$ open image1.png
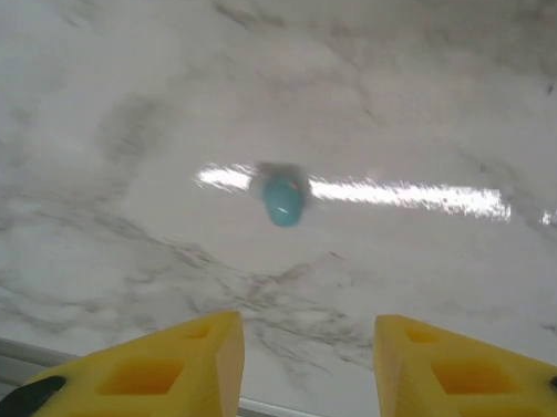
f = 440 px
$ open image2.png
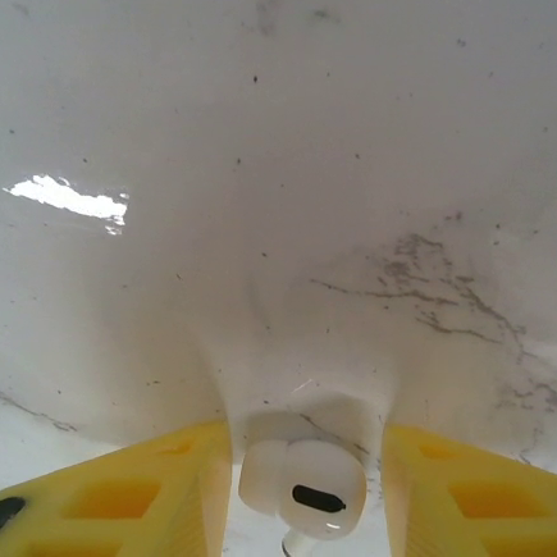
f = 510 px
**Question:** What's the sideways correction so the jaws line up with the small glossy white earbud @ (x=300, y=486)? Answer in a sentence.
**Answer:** The left/right displacement of the small glossy white earbud @ (x=300, y=486) relative to the tool tip is 0.1 cm left.

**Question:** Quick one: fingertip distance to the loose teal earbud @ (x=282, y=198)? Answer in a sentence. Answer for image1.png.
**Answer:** The Euclidean distance from the gripper fingertips to the loose teal earbud @ (x=282, y=198) is 9.6 cm.

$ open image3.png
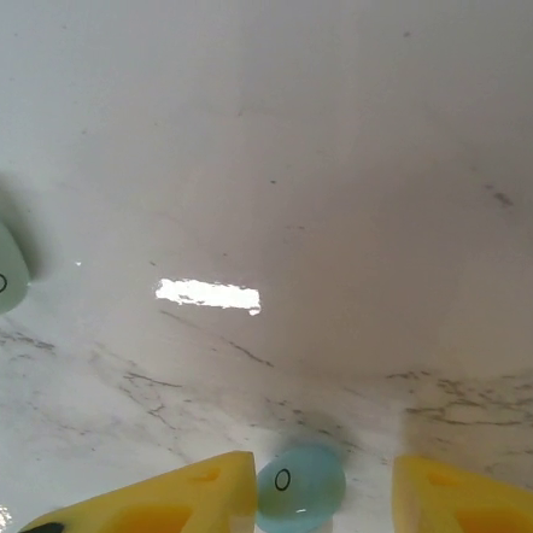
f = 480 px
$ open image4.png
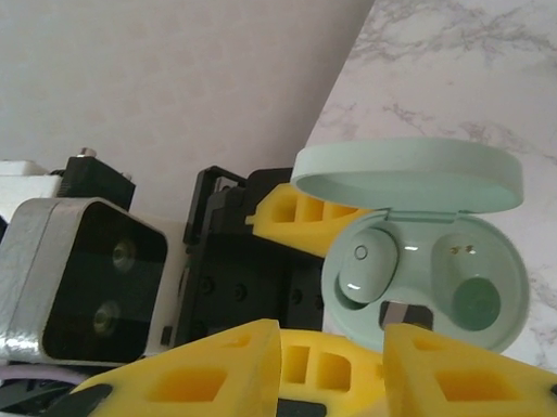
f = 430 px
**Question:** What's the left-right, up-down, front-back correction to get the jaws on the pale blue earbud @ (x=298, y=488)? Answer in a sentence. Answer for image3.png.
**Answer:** Expressed in the hand's own frame, the displacement to the pale blue earbud @ (x=298, y=488) is 0.5 cm left, 0.4 cm down and 0.0 cm back.

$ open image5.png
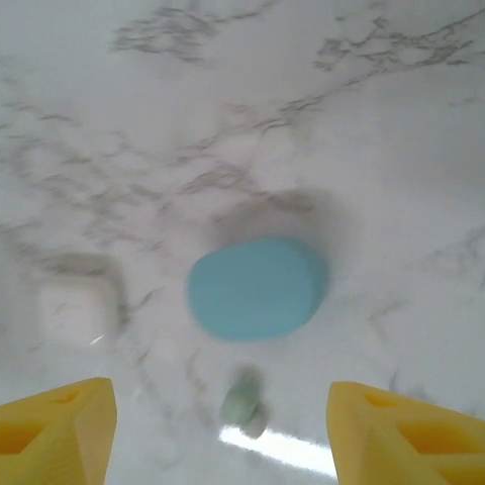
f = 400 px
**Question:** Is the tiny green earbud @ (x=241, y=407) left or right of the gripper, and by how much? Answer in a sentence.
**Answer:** The TCP must translate sideways to align with the tiny green earbud @ (x=241, y=407), by 1.0 cm right.

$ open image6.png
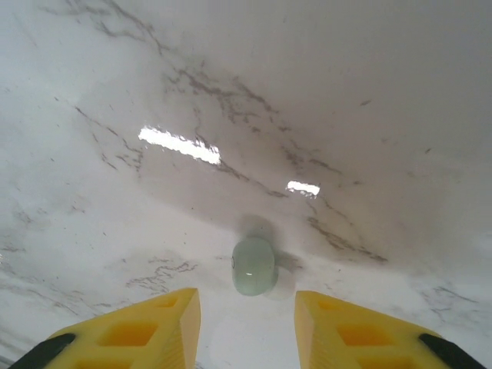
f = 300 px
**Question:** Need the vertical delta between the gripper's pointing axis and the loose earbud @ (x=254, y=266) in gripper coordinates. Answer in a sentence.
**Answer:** Measured in the wrist cam image, the loose earbud @ (x=254, y=266)'s vertical distance from the end effector's aim line is 0.4 cm up.

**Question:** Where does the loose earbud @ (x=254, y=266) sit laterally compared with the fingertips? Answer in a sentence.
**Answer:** With respect to the gripper tips, the lateral displacement of the loose earbud @ (x=254, y=266) is 0.2 cm right.

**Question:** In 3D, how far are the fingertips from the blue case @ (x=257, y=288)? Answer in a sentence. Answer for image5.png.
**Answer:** The gap between the jaw tips and the blue case @ (x=257, y=288) is about 6.8 cm.

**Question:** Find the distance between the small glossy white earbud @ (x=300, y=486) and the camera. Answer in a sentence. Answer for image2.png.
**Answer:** Along the camera's viewing axis, the small glossy white earbud @ (x=300, y=486) is 8.1 cm out.

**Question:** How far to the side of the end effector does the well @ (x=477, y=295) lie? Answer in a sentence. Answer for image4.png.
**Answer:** The arm's lateral step to align the jaws with the well @ (x=477, y=295) is 3.7 cm right.

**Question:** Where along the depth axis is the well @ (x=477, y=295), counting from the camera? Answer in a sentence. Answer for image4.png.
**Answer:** From where the picture was taken, the well @ (x=477, y=295) is about 10.8 cm away.

